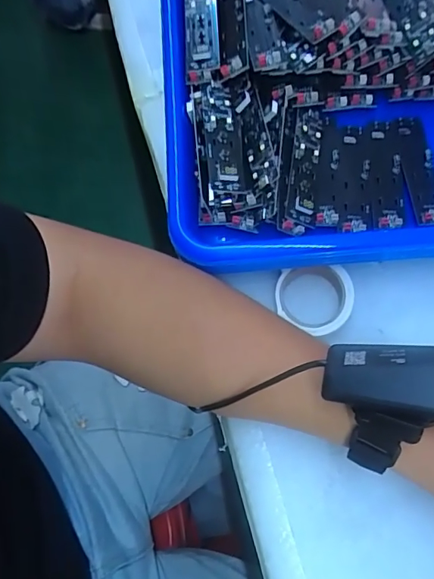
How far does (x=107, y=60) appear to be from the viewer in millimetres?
1539

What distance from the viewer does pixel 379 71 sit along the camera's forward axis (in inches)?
14.16

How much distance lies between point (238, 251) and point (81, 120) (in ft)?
4.735

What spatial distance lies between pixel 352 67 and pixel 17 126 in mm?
1456

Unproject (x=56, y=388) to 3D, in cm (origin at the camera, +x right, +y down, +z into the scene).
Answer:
(-16.4, 10.7, 48.4)

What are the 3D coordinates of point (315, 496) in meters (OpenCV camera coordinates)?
(0.064, 0.137, 0.276)

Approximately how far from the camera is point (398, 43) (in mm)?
348

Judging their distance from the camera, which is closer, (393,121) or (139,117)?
(393,121)

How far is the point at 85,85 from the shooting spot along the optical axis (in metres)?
1.570

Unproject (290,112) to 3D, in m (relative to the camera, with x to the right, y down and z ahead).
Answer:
(0.057, -0.126, 0.365)

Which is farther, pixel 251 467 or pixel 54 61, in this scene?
pixel 54 61

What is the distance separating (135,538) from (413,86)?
467mm

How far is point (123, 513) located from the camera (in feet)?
1.444

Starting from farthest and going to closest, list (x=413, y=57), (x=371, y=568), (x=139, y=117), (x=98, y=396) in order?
1. (x=98, y=396)
2. (x=139, y=117)
3. (x=413, y=57)
4. (x=371, y=568)

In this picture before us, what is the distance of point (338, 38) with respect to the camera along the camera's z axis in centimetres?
34.8

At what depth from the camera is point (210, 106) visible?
0.355 metres

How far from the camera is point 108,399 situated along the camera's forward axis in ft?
1.561

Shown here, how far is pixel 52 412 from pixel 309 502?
0.303m

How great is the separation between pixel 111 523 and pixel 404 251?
0.362 metres

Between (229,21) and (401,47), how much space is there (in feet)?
0.412

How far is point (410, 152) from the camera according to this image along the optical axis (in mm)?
345

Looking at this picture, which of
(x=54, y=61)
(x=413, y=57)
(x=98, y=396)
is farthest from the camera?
(x=54, y=61)
